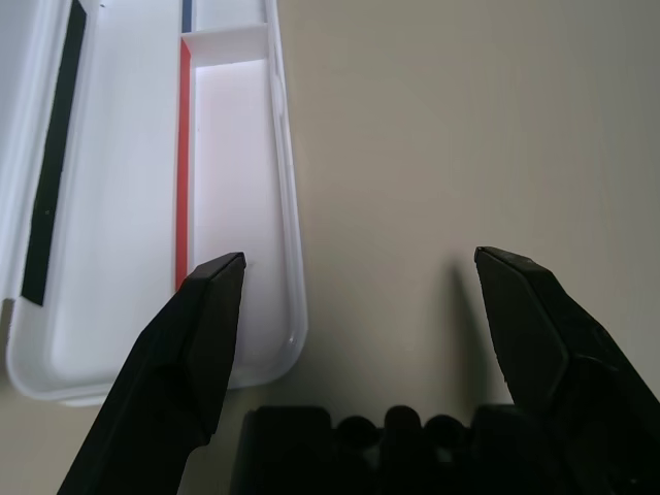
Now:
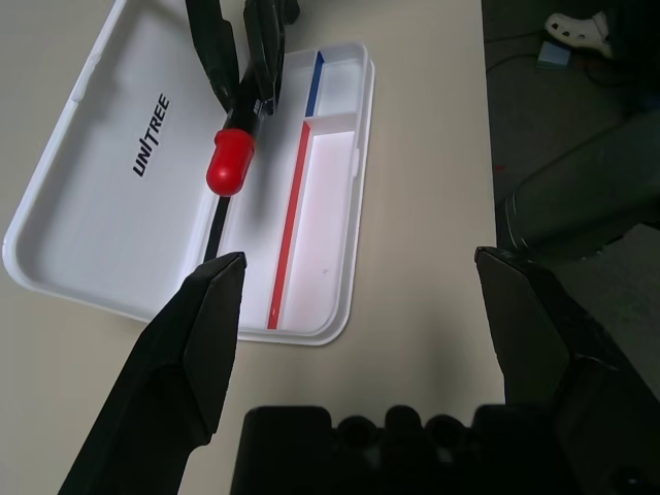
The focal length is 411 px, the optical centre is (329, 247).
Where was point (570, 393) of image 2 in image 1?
on the gripper
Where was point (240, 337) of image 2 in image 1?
hidden
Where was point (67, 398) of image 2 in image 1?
out of view
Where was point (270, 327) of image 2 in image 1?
hidden
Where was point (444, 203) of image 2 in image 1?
[640, 262]
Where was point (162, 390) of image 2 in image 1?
on the gripper
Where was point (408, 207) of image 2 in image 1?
[579, 254]
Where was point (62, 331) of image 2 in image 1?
out of view
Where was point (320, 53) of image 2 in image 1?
out of view
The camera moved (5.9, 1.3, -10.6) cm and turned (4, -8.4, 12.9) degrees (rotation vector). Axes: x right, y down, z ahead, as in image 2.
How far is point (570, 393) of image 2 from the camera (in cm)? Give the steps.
In image 1: it moves with the camera, so can't triangulate
Depth by eye ≈ 7.9 cm
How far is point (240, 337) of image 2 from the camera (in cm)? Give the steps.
In image 1: hidden, so can't triangulate
Depth by eye ≈ 22.1 cm
